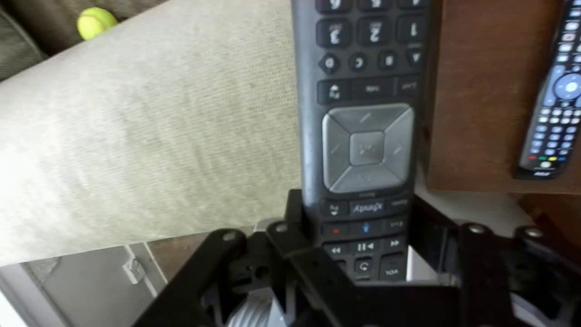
How far into the scene is the remote at (367, 150), counting from the camera, in centimetres?
=> 13.7
Ranking point (49, 270) and point (146, 262) by distance from the camera, which comes out farther?
=> point (146, 262)
Quick one: depth of point (376, 92), in centimetres?
=> 12.8
Of point (298, 14) and point (203, 160), which has the smaller depth?
=> point (298, 14)
For this image, is point (213, 167) less than 14 cm away from the camera?
=> No
